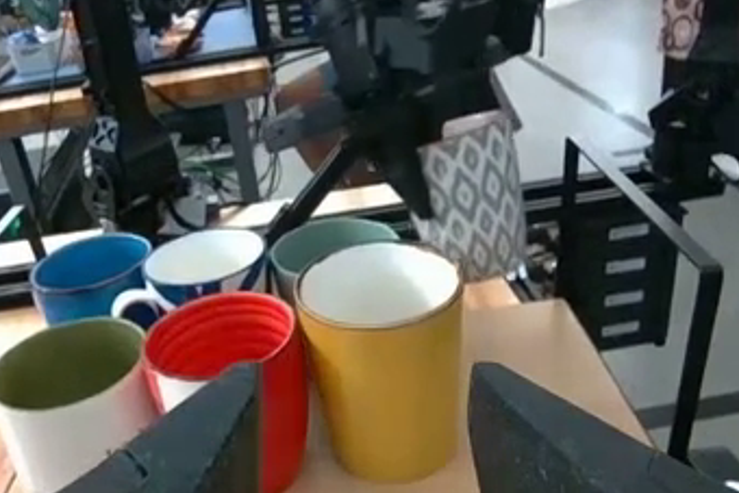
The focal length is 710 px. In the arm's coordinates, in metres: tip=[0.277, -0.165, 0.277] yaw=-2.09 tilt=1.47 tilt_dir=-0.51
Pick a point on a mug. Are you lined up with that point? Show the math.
Mug: pixel (477, 192)
Going straight down, the gripper lands: below the picture
Offset right in the picture ≈ 0.088 m
Offset up in the picture ≈ 0.358 m
Picture right, in the arm's axes = (cos(yaw), sin(yaw)) = (cos(-2.09), sin(-2.09)) = (-0.496, -0.868)
Picture up, in the arm's axes = (-sin(yaw), cos(yaw)) = (0.868, -0.496)
Move = offset right × picture right + offset up × picture up = 0.088 × (-0.496, -0.868) + 0.358 × (0.868, -0.496) = (0.267, -0.254) m
Goal = tip + move = (0.277, -0.165) + (0.267, -0.254) = (0.544, -0.419) m
Distance to move = √(0.267² + (-0.254)²) = 0.369 m
Lined up (within 0.02 m)? 0.369 ≥ 0.02, so no
